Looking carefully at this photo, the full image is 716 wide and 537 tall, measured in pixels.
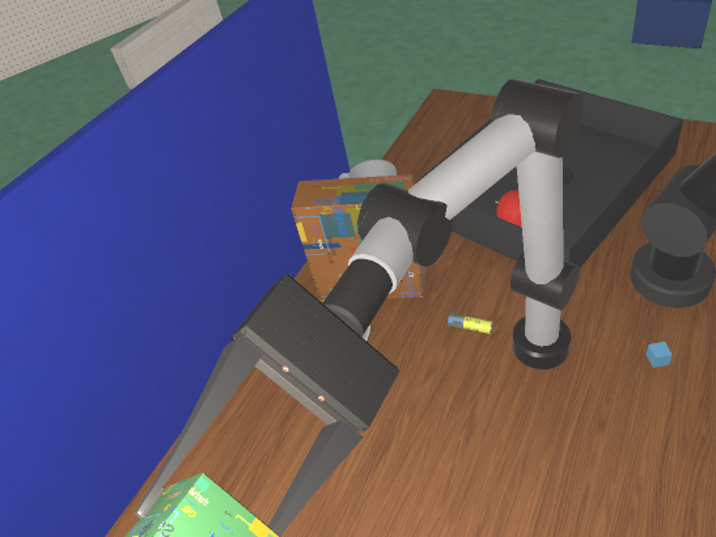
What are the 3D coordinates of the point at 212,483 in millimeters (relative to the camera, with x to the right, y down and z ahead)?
(-83, 124, 375)

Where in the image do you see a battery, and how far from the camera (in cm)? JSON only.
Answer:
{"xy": [470, 324], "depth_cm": 92.2}

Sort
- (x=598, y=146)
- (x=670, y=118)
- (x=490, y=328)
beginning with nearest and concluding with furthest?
1. (x=490, y=328)
2. (x=670, y=118)
3. (x=598, y=146)

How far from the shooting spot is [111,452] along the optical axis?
120.2 centimetres

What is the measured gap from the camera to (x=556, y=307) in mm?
764

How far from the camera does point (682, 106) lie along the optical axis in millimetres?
2522

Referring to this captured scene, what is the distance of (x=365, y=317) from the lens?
500 mm

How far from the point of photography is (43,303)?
1.002 m

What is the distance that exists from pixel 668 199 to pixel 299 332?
0.573 meters

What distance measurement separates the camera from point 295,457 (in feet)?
2.757

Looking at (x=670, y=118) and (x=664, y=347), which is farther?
(x=670, y=118)

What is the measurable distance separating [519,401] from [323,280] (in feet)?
1.143

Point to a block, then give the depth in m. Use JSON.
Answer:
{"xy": [659, 354], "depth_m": 0.821}

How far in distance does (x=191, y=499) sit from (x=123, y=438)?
93.9cm

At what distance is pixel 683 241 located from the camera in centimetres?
81.2

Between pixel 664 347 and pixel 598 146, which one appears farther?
pixel 598 146

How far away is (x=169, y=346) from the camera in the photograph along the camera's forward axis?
1275 millimetres

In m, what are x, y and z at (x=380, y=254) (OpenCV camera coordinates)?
(0.019, -0.012, 0.526)

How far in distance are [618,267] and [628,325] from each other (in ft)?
0.381
